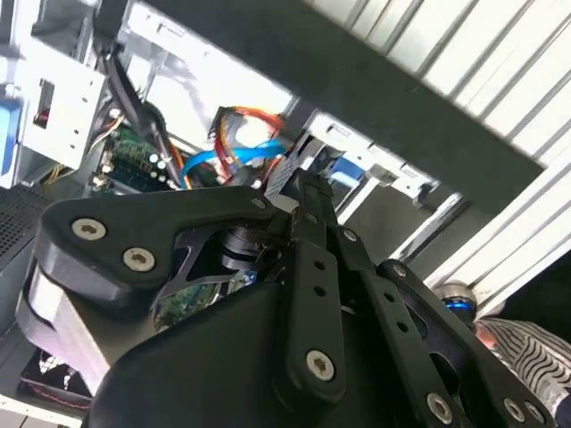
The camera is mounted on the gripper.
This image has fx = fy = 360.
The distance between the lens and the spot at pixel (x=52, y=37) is 0.175 metres.
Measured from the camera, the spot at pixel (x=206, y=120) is 0.354 metres away.
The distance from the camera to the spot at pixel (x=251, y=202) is 0.114 metres.
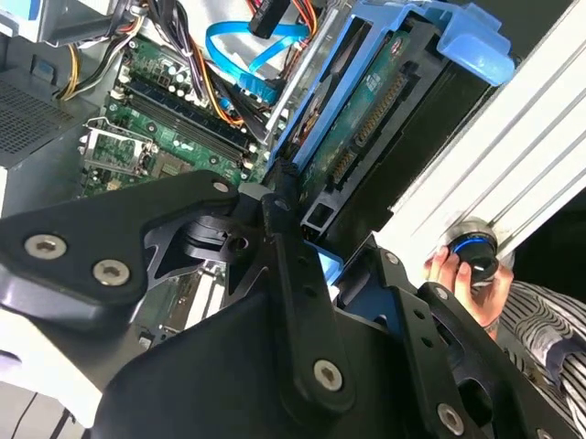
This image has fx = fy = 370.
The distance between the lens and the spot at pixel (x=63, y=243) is 0.066 metres.
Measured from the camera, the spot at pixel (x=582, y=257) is 0.680 metres away.
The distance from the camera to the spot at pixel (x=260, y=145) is 0.402 metres.
